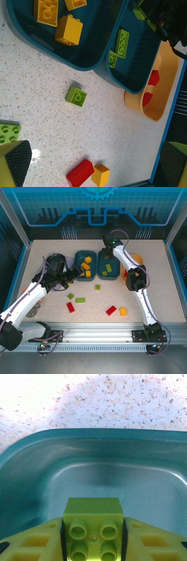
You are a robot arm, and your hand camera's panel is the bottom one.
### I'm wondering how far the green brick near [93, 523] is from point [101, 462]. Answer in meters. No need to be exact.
0.06 m.

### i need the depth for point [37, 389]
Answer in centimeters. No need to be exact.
15 cm.

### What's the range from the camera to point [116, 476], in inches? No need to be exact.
5 in.

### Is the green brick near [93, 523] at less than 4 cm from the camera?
No.

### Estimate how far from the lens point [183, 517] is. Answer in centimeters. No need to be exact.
13 cm.

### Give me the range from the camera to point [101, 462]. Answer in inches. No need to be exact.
5 in.

